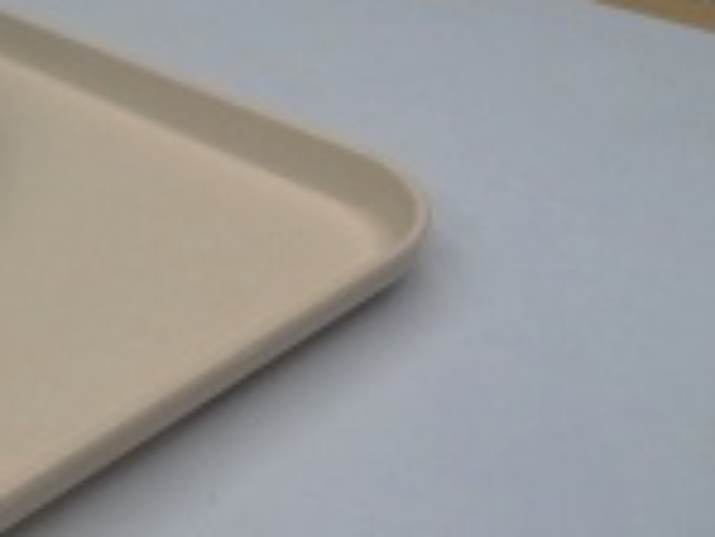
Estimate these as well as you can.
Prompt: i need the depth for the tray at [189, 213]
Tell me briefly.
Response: The tray at [189, 213] sits 251 mm from the camera.

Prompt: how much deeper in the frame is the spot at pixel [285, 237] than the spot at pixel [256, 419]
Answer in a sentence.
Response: The depth gap between the spot at pixel [256, 419] and the farther spot at pixel [285, 237] is 50 mm.

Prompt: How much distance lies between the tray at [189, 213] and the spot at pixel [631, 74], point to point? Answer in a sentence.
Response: The Euclidean distance from the tray at [189, 213] to the spot at pixel [631, 74] measures 169 mm.

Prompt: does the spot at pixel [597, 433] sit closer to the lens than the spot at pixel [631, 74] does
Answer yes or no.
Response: Yes.

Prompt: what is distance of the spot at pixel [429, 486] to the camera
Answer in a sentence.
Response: Relative to the camera, the spot at pixel [429, 486] sits at a depth of 187 mm.

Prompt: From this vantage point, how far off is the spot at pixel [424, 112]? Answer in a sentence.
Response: From the viewpoint of this photo, the spot at pixel [424, 112] is 322 mm away.

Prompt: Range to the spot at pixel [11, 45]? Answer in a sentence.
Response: From where the picture was taken, the spot at pixel [11, 45] is about 320 mm away.

